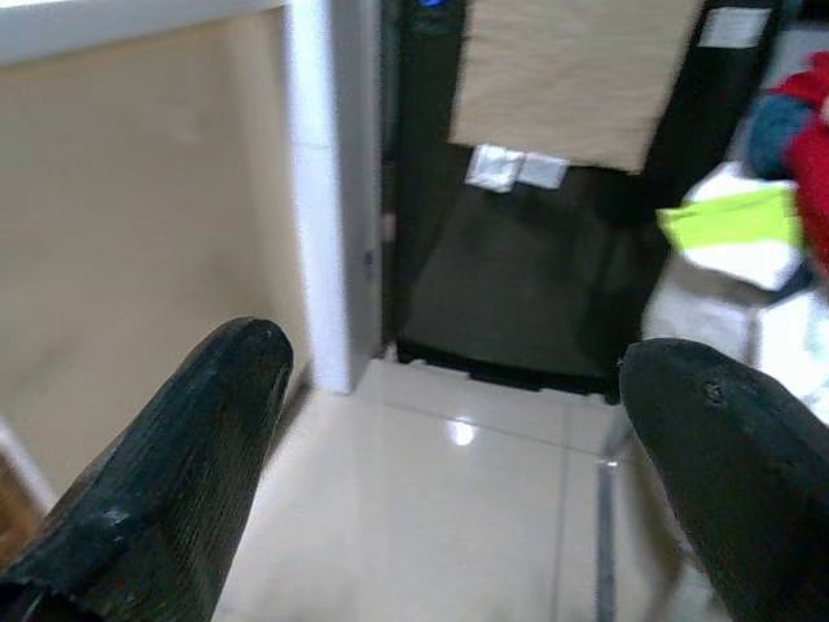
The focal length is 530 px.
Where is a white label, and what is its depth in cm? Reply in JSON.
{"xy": [542, 171], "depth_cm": 84.9}
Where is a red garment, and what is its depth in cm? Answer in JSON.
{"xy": [807, 154], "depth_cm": 42.5}
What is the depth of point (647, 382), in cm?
9.1
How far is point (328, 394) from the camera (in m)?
1.120
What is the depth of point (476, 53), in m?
0.801
